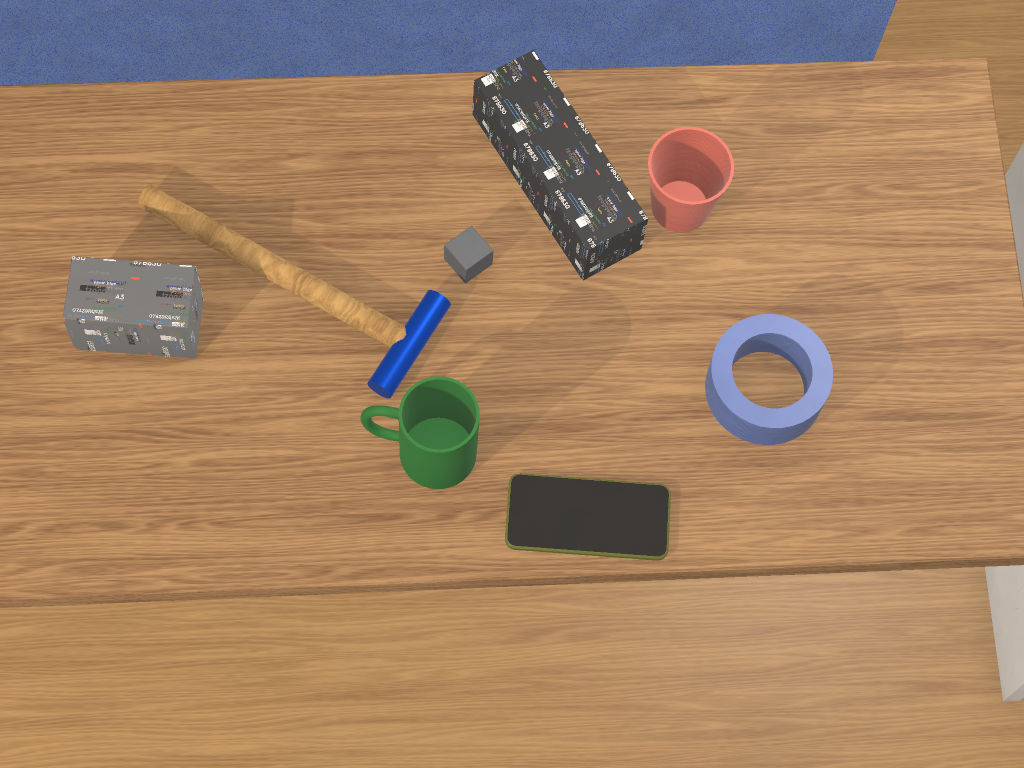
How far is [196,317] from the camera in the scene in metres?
2.04

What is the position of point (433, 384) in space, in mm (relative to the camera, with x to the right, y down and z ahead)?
(-71, 0, 1956)

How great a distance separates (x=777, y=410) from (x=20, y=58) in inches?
44.82

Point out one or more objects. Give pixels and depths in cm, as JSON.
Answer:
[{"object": "phone", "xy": [588, 516], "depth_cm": 200.7}, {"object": "block", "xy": [468, 254], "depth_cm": 206.9}]

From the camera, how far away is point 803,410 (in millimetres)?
2010

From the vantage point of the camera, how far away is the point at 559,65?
2.73m

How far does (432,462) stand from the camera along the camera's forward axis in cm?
194.8

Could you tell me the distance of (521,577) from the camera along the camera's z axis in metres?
1.99

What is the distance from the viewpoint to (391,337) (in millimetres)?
2046

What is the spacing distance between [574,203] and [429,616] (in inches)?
28.43

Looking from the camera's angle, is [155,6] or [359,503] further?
[155,6]

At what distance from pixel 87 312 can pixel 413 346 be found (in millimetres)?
304

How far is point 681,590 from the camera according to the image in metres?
2.62

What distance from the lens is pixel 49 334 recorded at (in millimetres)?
2058

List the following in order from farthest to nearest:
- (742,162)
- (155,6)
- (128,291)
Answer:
(155,6) > (742,162) > (128,291)

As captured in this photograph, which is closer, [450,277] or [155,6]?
[450,277]

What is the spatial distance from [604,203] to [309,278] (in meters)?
0.29

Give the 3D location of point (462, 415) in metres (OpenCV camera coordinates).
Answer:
(-0.046, 0.029, 2.010)
